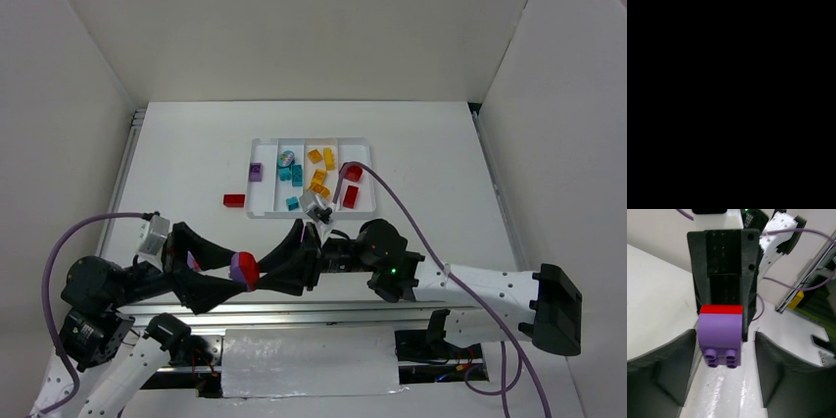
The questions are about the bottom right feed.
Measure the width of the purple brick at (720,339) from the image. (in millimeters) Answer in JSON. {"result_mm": 31}
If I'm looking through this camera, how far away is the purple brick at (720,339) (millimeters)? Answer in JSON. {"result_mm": 122}
